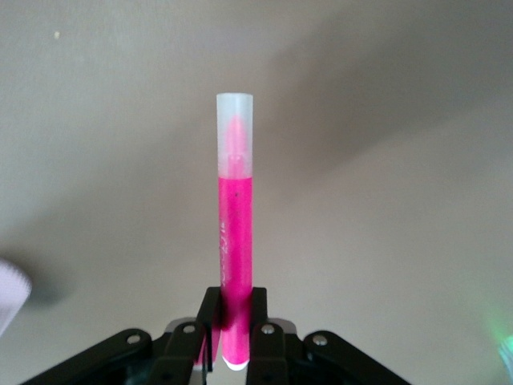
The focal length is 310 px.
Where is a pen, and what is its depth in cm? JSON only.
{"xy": [235, 233], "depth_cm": 13.2}
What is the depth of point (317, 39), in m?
0.22
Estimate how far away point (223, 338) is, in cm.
14.7
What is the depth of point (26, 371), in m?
0.45
